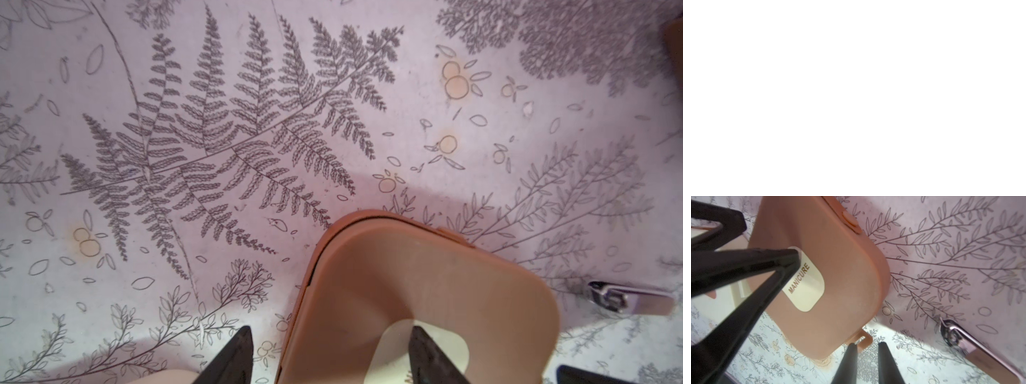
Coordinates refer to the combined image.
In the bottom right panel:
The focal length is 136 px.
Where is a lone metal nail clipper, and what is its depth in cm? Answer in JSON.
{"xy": [969, 345], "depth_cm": 8.2}
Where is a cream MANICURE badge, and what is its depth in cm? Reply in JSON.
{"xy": [805, 286], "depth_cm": 9.9}
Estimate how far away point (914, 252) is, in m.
0.091
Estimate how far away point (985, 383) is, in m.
0.094
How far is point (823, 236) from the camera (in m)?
0.083
